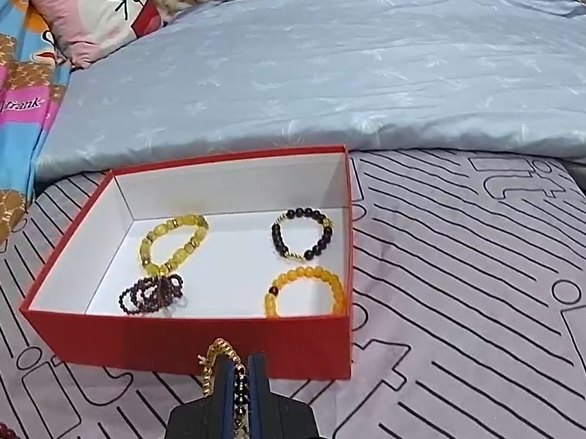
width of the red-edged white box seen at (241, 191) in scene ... 9.7 inches
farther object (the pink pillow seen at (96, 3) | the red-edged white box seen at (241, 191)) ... The pink pillow
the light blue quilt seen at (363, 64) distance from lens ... 21.8 inches
